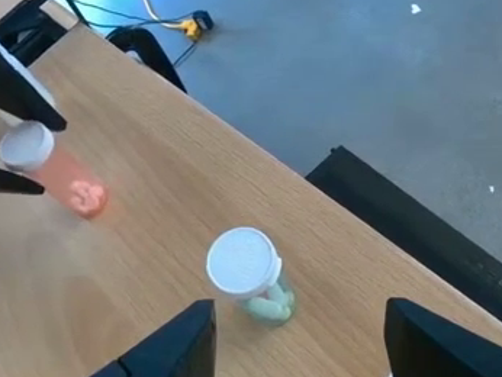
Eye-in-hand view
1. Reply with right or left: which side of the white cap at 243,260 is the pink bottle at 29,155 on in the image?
left
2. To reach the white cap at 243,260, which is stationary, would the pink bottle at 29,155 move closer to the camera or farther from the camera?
closer
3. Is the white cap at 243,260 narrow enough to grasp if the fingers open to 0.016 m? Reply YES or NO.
NO
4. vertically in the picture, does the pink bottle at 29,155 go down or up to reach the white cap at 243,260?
down
